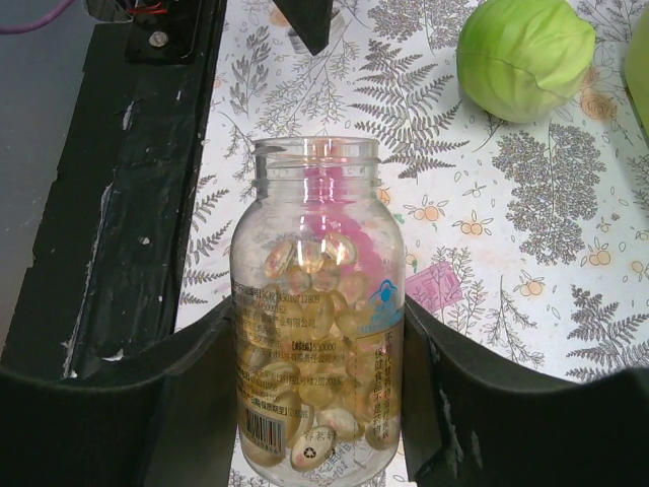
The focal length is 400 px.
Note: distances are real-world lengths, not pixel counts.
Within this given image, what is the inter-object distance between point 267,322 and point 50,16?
504mm

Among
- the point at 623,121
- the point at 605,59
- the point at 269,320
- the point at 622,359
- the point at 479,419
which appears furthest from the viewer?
the point at 605,59

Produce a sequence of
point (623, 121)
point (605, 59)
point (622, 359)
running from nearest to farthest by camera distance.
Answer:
1. point (622, 359)
2. point (623, 121)
3. point (605, 59)

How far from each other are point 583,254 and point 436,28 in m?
0.25

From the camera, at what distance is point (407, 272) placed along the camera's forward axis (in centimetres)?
30.3

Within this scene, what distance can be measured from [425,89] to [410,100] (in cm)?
1.9

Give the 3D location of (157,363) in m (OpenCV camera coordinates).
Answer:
(-0.034, 0.023, 0.080)

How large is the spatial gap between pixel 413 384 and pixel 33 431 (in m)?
0.09

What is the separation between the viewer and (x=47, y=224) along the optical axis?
0.34 meters

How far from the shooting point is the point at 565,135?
0.34 m

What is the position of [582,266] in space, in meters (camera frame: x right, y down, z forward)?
(0.194, 0.014, 0.298)

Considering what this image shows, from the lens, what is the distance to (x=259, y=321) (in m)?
0.10

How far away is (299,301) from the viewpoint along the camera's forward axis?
9.6 cm

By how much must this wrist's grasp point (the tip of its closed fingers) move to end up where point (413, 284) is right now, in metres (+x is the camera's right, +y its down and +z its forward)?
(0.061, 0.006, 0.119)

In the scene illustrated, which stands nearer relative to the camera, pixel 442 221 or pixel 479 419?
pixel 479 419

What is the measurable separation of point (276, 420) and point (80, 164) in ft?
1.15

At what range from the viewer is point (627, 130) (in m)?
0.34

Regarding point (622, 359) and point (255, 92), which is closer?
point (622, 359)

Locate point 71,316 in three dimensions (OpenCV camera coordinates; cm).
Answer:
(-19.7, 5.3, 30.7)

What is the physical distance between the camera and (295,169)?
0.10 metres

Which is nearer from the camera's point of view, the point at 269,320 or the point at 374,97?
the point at 269,320

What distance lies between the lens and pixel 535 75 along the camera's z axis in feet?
0.90

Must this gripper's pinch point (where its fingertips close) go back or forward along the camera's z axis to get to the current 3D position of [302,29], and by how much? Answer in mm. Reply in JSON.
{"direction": "forward", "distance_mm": 101}

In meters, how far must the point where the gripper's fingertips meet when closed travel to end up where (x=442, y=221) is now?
0.20

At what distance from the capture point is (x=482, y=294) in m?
0.29

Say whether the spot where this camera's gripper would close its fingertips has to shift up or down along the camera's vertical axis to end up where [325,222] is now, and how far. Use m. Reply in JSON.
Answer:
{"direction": "up", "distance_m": 0.025}

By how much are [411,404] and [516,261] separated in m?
0.23
